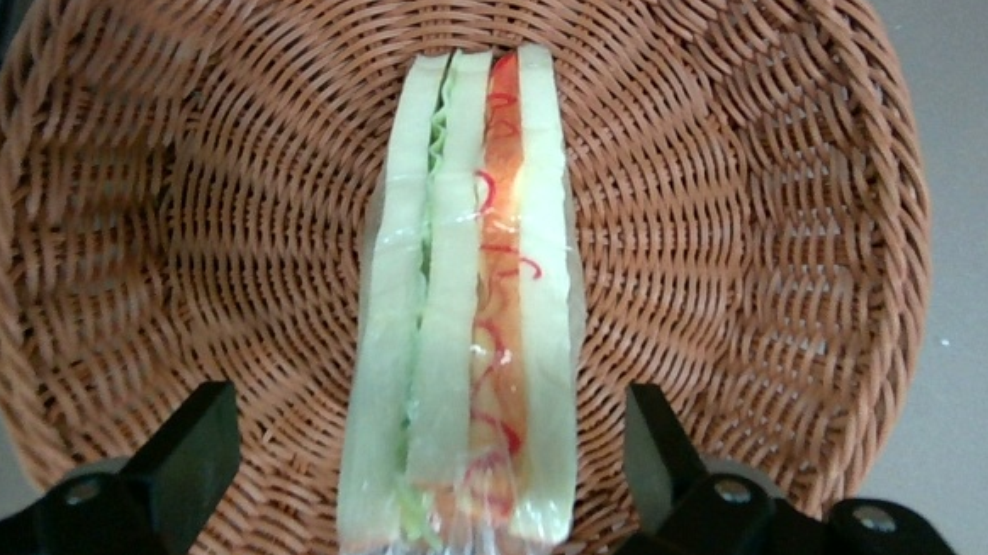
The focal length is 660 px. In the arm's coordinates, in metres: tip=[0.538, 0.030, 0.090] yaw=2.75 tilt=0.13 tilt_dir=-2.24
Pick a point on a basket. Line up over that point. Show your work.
Basket: at (751, 70)
Going straight down, the gripper lands at: (436, 392)
Gap right in the image ≈ 0.107 m
Gap up in the image ≈ 0.087 m
Image right, in the arm's axes = (cos(yaw), sin(yaw)) = (cos(2.75), sin(2.75)) = (-0.924, 0.382)
Image up, in the arm's axes = (-sin(yaw), cos(yaw)) = (-0.382, -0.924)
Move = gap right * image right + gap up * image up = 0.107 * (-0.924, 0.382) + 0.087 * (-0.382, -0.924) = (-0.132, -0.040) m
Goal = tip + move = (0.538, 0.030) + (-0.132, -0.040) = (0.406, -0.010) m
Length of the move = sqrt((-0.132)^2 + (-0.040)^2) = 0.138 m
Lined up before moving (within 0.02 m)? 0.138 >= 0.02, so no
